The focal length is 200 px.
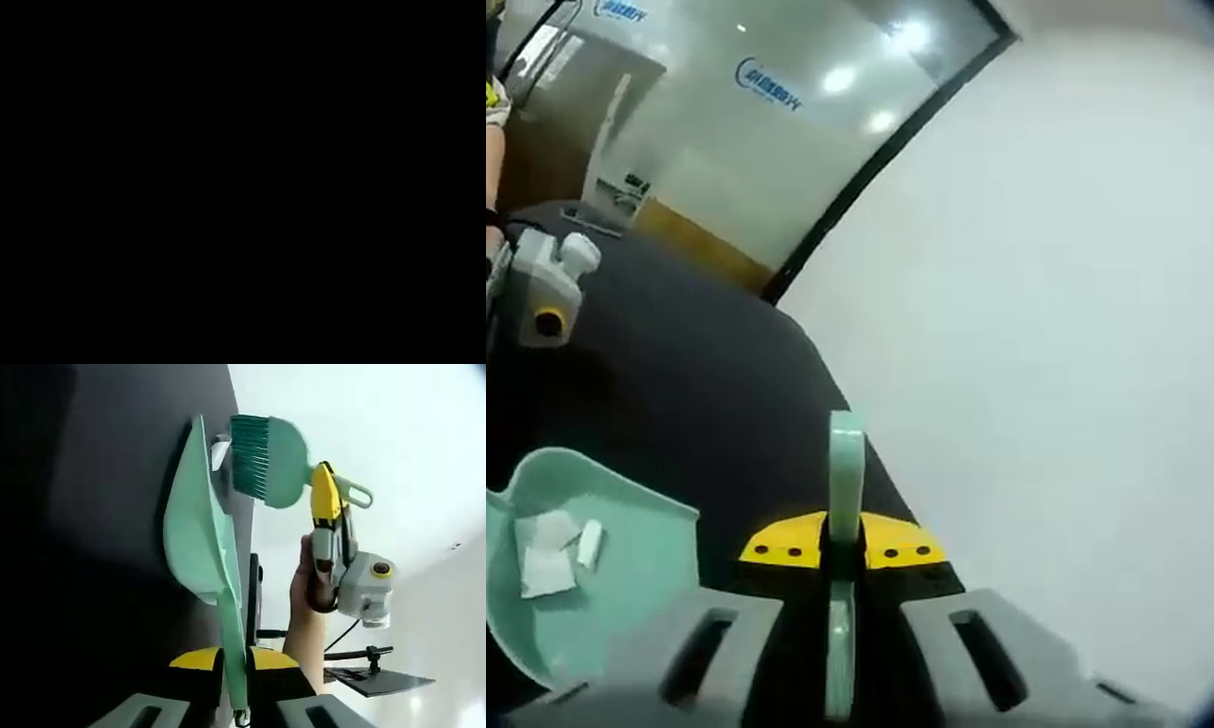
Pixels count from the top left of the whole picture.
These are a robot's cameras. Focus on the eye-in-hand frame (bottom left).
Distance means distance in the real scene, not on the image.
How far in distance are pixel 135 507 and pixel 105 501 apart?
0.064 ft

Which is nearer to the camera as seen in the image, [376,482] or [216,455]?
[216,455]

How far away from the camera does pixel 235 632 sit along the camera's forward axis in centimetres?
11.2

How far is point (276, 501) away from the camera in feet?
0.83

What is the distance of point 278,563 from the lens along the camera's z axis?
1.33m

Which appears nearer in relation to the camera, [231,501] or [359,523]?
[231,501]

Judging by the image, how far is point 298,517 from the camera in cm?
83.0

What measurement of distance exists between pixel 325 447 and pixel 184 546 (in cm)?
54.3

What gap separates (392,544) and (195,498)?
1.27 m

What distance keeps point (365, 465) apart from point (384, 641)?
2120 millimetres

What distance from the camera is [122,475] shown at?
6.8cm

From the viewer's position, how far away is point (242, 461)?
25.3 cm

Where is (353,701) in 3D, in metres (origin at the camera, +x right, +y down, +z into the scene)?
(1.356, 1.807, 1.534)

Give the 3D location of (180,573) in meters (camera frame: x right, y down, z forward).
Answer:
(-0.036, 0.015, 0.109)

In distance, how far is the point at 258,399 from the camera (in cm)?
38.8

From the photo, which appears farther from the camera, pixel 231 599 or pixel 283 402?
pixel 283 402

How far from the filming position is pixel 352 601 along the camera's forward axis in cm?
19.2
